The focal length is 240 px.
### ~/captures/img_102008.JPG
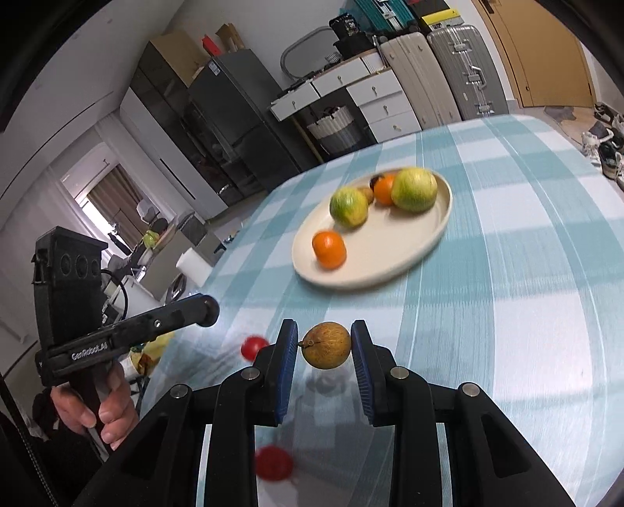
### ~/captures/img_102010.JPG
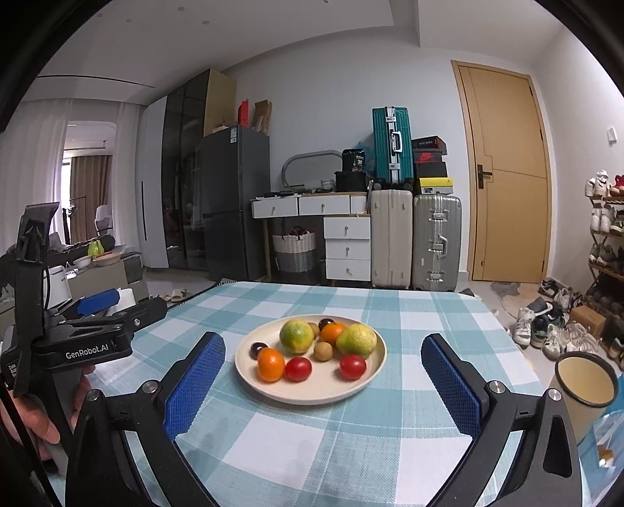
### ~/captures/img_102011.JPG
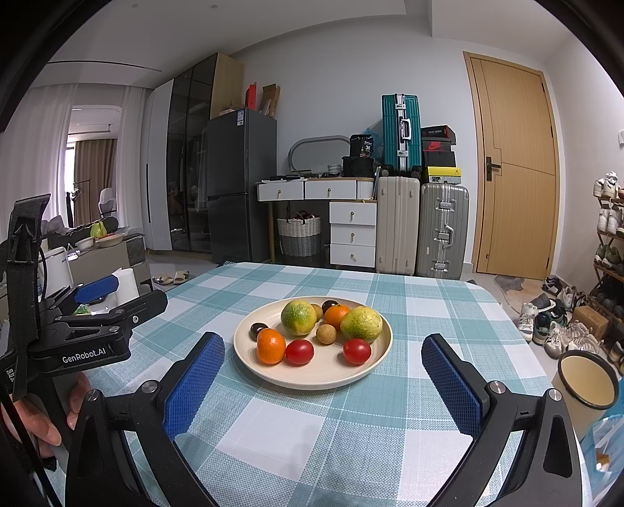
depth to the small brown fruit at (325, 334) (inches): 13
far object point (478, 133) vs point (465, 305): point (478, 133)
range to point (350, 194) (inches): 71
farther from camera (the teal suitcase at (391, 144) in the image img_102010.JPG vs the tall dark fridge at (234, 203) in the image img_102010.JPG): tall dark fridge
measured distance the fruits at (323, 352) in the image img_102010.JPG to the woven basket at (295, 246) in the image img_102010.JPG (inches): 68
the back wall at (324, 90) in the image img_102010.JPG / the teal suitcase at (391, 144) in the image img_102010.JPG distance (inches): 46
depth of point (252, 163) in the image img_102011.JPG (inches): 79
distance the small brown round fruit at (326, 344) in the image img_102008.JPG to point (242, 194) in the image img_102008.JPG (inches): 119
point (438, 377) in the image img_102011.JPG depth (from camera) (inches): 4
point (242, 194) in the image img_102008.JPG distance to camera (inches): 110
